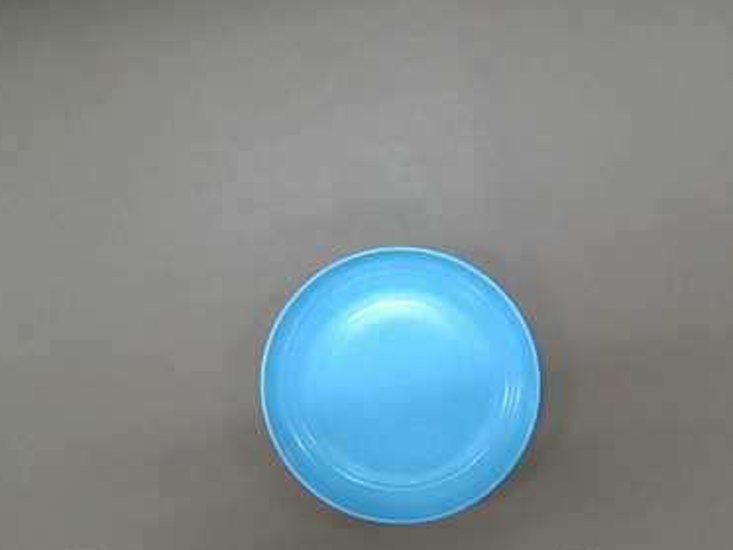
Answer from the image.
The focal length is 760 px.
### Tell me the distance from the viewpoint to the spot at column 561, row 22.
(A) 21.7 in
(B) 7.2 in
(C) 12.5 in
(A)

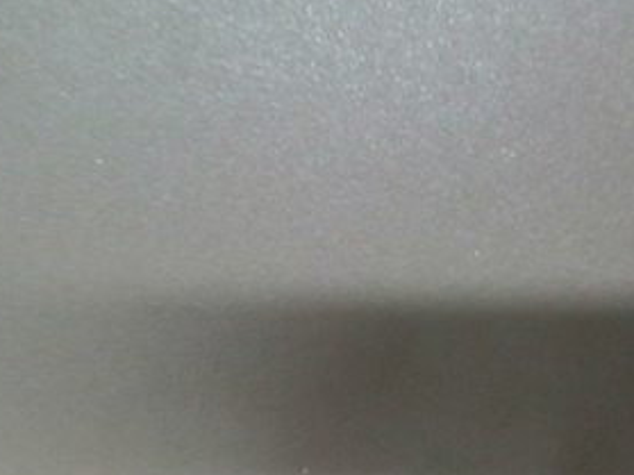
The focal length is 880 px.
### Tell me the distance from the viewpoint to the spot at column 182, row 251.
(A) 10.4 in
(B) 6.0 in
(B)

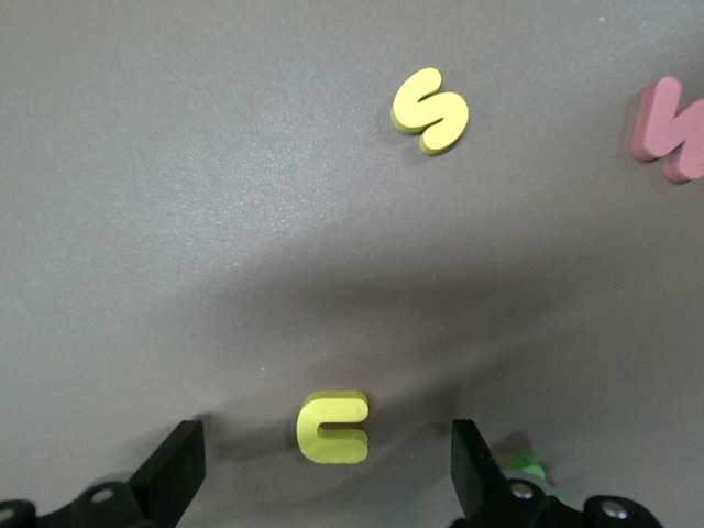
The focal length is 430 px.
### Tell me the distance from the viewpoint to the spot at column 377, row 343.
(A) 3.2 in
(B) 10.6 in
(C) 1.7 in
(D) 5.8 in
(D)

